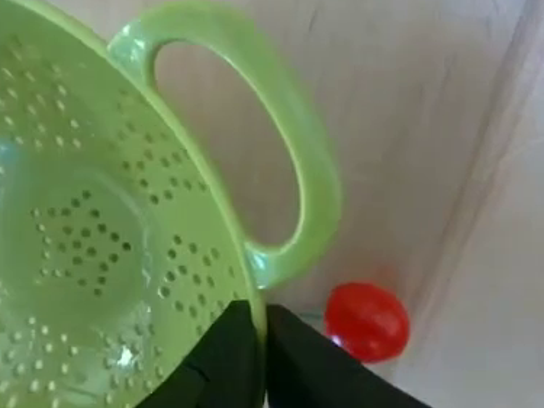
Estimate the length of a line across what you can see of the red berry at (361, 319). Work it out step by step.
True size: about 2.5 cm
Opposite edges: (326, 302), (407, 342)
Size in the image = sqrt((407 - 326)^2 + (342 - 302)^2) = 90 px
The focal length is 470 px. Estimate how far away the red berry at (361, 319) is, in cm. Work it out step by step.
Distance from the camera = focal length * true size / size in the image = 470 * 2.5 / 90 = 13.1 cm
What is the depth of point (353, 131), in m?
0.138
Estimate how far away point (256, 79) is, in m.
0.079
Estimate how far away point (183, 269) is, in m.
0.137
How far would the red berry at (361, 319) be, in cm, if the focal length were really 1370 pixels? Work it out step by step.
Distance from the camera = focal length * true size / size in the image = 1370 * 2.5 / 90 = 38.1 cm
